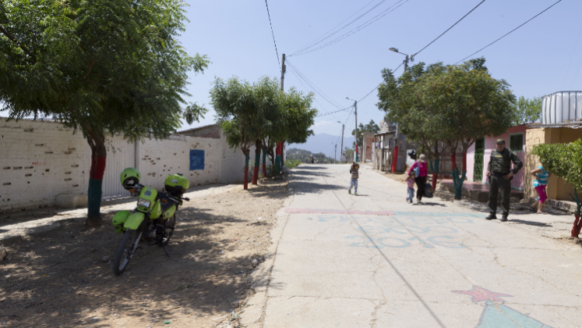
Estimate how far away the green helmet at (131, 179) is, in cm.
548.8
